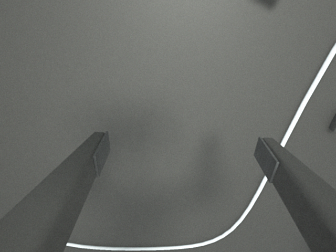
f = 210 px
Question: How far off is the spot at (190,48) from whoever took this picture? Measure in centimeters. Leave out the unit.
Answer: 20

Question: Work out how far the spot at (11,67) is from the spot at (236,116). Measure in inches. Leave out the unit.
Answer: 9

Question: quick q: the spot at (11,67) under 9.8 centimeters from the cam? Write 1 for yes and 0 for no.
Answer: 0

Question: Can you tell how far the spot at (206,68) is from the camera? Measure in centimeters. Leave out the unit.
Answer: 21

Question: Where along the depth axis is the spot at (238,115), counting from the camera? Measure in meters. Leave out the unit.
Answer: 0.23

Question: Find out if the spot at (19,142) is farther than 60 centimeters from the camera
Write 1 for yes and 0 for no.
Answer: 0

